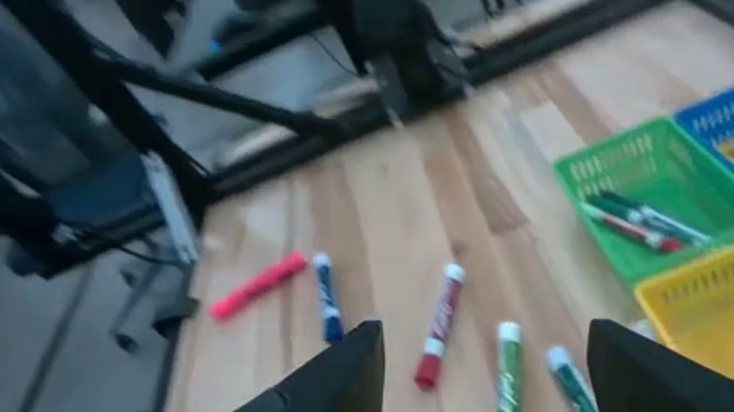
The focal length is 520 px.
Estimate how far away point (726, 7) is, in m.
0.61
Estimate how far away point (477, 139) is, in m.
0.64
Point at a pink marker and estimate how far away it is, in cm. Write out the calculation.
Location: (279, 271)
Endpoints: (213, 315), (304, 256)
Apparent size = sqrt((304 - 213)**2 + (315 - 256)**2) = 108 px
True size ~ 11.7 cm
Distance = focal length * true size / apparent size = 520 * 11.7 / 108 = 56.3 cm
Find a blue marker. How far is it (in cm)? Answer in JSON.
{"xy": [322, 261], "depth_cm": 55.6}
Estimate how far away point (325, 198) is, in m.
0.67
